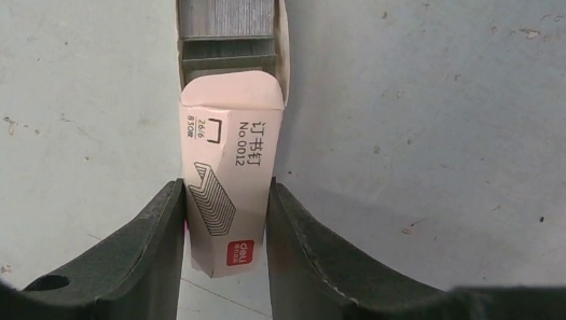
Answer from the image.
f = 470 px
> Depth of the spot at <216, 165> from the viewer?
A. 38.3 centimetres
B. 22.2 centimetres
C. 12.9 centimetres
C
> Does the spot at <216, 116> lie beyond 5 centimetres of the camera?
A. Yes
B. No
A
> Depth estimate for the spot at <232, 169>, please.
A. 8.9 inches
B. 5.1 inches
B
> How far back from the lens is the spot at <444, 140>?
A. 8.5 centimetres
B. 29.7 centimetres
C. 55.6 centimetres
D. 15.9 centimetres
D
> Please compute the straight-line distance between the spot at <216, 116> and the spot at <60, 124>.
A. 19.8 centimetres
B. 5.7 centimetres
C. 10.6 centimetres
B
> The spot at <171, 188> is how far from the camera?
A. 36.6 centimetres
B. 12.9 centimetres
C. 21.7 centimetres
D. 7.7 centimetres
B
